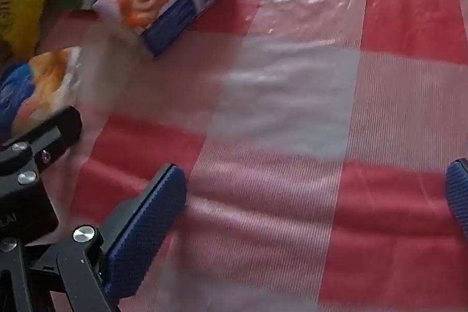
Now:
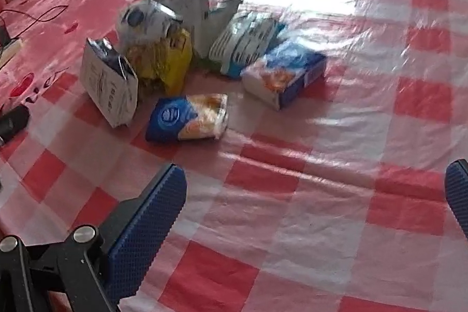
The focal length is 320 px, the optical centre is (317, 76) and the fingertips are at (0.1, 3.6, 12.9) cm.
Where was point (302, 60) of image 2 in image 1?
out of view
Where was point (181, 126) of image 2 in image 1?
[14, 113]
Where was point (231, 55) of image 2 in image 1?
out of view
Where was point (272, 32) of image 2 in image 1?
out of view
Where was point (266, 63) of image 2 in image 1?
out of view
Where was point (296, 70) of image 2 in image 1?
out of view
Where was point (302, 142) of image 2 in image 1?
[188, 124]
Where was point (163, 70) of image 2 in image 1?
[6, 23]
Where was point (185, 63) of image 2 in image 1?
[35, 6]
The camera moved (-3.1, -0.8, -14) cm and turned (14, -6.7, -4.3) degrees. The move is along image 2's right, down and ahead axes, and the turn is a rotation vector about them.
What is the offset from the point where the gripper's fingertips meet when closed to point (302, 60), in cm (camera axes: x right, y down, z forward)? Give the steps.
Same point in image 1: out of view, so can't triangulate
Depth by eye ≈ 31.6 cm
Right of the camera = (x − centre x) × depth / focal length = (302 − 317) × 31.6 / 320 = -1.5 cm
Down from the camera = (y − centre y) × depth / focal length = (60 − 76) × 31.6 / 320 = -1.6 cm
Offset = (right, down, depth) − fingertips = (-1.5, -1.6, 31.6) − (0.1, 3.6, 12.9) = (-1.6, -5.2, 18.7) cm
Between the fingers? no
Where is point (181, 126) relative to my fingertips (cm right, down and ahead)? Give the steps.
Same point in image 1: (14, 113)
Lens distortion: too large to triangulate
Depth by eye ≈ 26.8 cm
Right of the camera ≈ -12.3 cm
Down from the camera ≈ 4.6 cm
Offset = (right, down, depth) − fingertips = (-12.3, 4.6, 26.8) − (0.1, 3.6, 12.9) = (-12.4, 1.0, 13.9) cm
Between the fingers? no
